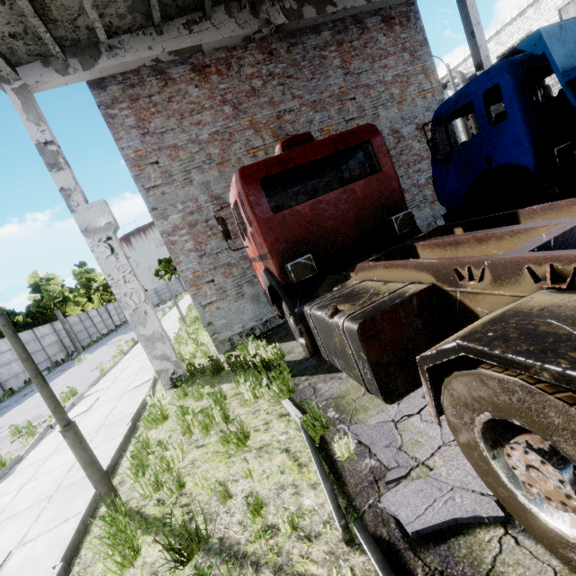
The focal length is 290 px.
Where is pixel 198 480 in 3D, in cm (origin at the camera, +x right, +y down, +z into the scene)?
(-105, 225, 337)

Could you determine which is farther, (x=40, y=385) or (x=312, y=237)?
(x=312, y=237)

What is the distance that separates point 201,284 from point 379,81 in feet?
28.5

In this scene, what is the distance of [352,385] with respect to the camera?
4.22 m

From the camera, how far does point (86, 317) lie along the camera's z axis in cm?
3497

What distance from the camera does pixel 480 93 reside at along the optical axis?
5453 mm

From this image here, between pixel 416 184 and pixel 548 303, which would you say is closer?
pixel 548 303

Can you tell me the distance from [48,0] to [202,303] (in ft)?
22.4

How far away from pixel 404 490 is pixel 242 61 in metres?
10.3

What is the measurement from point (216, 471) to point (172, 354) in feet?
14.3

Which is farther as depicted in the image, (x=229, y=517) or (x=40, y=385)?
(x=40, y=385)

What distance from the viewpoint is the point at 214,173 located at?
8195mm

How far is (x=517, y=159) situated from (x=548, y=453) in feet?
19.1

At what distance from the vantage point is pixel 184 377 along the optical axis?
23.8 ft

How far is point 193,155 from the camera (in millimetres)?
8016

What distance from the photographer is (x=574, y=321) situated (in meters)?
1.36

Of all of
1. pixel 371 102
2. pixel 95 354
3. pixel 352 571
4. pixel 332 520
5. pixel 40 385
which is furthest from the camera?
pixel 95 354

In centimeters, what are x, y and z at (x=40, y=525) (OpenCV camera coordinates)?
(-351, 335, 407)

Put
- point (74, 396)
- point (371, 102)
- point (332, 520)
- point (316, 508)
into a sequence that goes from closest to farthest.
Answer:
point (332, 520), point (316, 508), point (371, 102), point (74, 396)

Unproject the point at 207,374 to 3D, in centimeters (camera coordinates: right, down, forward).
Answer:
(-202, 218, 721)

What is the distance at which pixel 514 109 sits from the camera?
5.07 meters

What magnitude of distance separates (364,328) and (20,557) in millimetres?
5143

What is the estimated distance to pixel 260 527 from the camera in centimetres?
265
